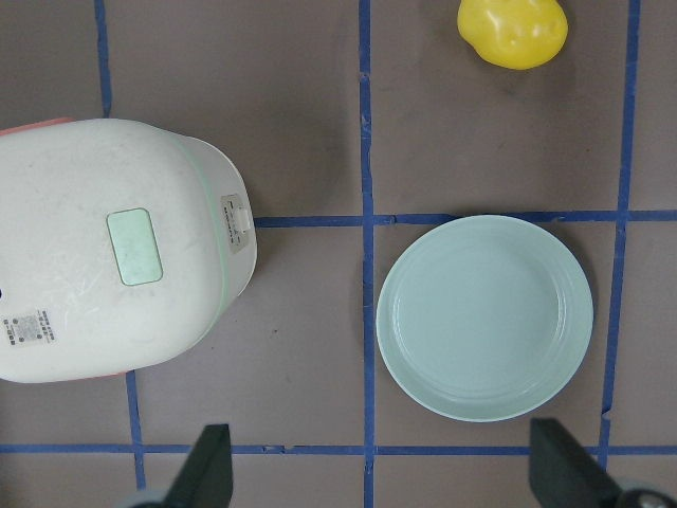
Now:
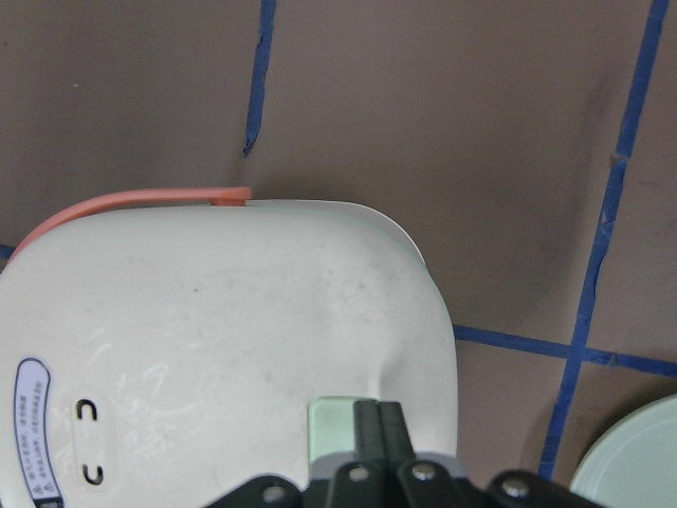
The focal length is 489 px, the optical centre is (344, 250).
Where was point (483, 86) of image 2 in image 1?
[261, 41]
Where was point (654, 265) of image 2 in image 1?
[404, 146]
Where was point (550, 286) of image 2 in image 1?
[339, 175]
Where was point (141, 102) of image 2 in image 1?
[21, 95]
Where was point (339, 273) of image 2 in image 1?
[107, 141]
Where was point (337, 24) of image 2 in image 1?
[151, 15]
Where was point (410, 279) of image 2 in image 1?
[155, 141]
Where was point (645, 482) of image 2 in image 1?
[433, 301]
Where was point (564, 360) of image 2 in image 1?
[361, 227]
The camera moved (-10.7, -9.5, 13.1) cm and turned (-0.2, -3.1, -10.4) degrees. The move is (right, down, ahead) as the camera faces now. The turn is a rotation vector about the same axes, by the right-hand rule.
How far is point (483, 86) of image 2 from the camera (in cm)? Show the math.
Match in image 1: (261, 41)
Lens distortion: small
Corrected for the turn = (261, 41) rotated by (0.2, 3.1, 10.4) degrees = (327, 31)
Disparity in x = 327 - 483 = -156 px
Pixels from centre = 327 - 344 = -17 px
Depth = (focal length · move right - pixels from centre · move ahead) / disparity = (489 · (-10.7) - (-17) · 13.1) / (-156) = (-5232.3 - (-222.7)) / (-156) = -5009.6 / (-156) = 32.1 cm
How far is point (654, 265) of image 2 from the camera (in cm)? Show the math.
Match in image 1: (404, 146)
Lens distortion: small
Corrected for the turn = (404, 146) rotated by (0.2, 3.1, 10.4) degrees = (449, 158)
Disparity in x = 449 - 654 = -205 px
Pixels from centre = 449 - 344 = 105 px
Depth = (focal length · move right - pixels from centre · move ahead) / disparity = (489 · (-10.7) - 105 · 13.1) / (-205) = (-5232.3 - 1375.5) / (-205) = -6607.8 / (-205) = 32.2 cm
